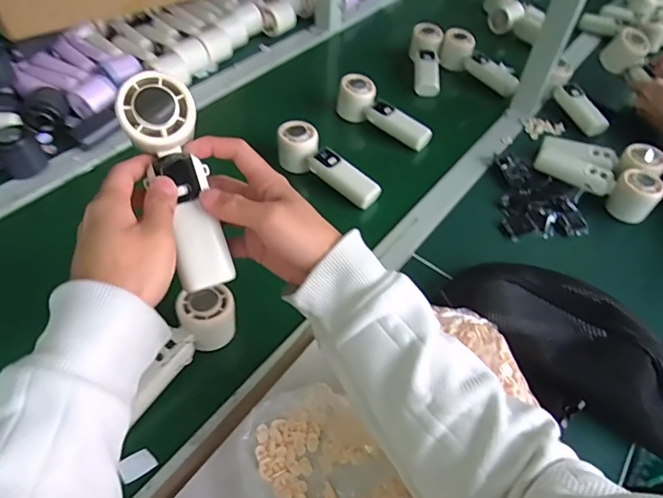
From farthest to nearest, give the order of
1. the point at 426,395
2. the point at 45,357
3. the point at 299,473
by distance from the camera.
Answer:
the point at 299,473 > the point at 426,395 > the point at 45,357

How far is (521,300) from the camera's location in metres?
0.514

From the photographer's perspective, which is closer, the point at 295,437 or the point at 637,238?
the point at 295,437

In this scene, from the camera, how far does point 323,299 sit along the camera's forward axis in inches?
14.26

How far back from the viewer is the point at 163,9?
0.908 meters

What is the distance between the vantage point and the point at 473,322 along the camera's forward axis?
1.614 feet

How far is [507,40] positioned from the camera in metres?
1.031

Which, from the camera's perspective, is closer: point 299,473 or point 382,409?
point 382,409

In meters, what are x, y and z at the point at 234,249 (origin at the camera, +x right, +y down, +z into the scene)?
(-0.085, 0.000, 0.409)

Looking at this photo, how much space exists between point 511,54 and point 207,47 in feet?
2.194

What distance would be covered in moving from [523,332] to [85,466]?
1.411ft

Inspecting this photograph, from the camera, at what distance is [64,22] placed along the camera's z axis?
0.892 meters

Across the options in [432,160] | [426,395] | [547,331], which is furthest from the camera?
[432,160]

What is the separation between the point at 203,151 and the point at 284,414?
0.249 meters

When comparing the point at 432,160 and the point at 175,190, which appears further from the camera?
the point at 432,160

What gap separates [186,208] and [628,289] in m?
0.552

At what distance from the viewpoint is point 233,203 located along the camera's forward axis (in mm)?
349

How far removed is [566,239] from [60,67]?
0.807m

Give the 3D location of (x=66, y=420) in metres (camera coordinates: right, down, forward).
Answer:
(-0.135, 0.087, 0.238)

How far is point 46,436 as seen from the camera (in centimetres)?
23.2

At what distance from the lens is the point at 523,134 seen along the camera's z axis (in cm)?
78.5

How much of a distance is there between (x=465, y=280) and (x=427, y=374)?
24.1cm

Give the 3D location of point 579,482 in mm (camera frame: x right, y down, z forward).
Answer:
(164, 154, 311)
